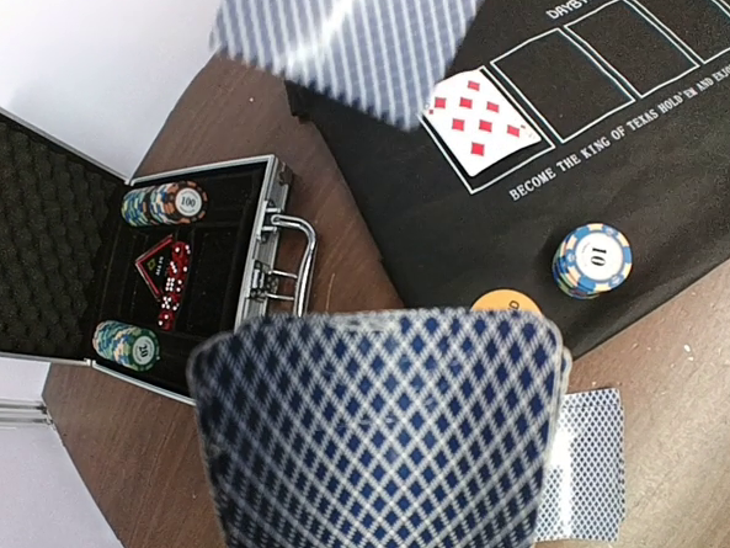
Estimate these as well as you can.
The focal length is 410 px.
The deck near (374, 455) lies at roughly 1.9 inches from the camera.
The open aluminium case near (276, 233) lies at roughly 12.5 inches from the camera.
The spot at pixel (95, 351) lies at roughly 14.2 inches from the camera.
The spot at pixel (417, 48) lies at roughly 3.5 inches from the camera.
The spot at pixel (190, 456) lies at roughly 12.8 inches from the camera.
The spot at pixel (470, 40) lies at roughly 12.1 inches from the camera.
